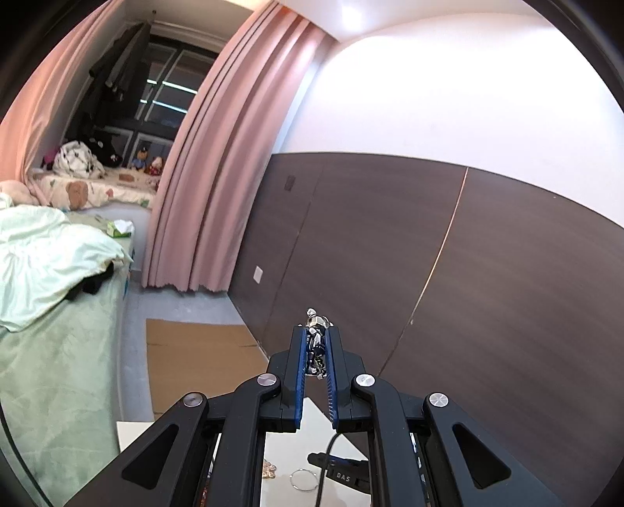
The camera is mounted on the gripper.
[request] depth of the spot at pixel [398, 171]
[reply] 83.4 centimetres, roughly.
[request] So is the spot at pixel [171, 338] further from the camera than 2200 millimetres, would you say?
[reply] no
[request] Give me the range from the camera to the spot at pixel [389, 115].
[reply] The depth is 93.4 centimetres.
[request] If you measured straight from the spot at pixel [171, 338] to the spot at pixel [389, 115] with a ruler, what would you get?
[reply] Straight line: 160.2 centimetres.
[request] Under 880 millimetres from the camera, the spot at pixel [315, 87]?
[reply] no
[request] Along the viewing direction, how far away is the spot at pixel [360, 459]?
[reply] I'd estimate 37.6 centimetres.
